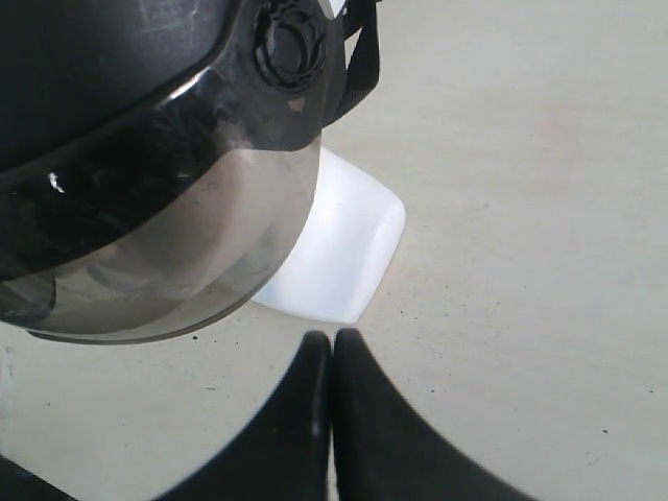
Tell me the distance from the viewpoint to the spot at pixel x=543, y=386. Use meters.
=> 0.387
Quick one: depth of the spot at pixel x=526, y=372 in meters?
=> 0.394
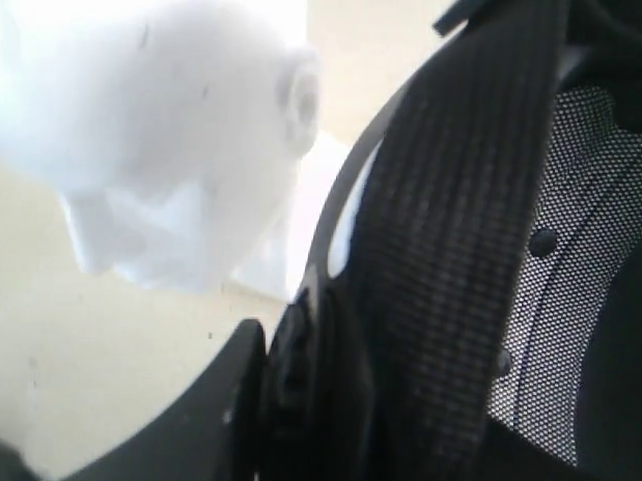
Tell me the distance from the viewpoint to the spot at pixel x=10, y=418. Use meters.
=> 0.553
Quick one: depth of the spot at pixel x=81, y=420 in meters?
=> 0.528
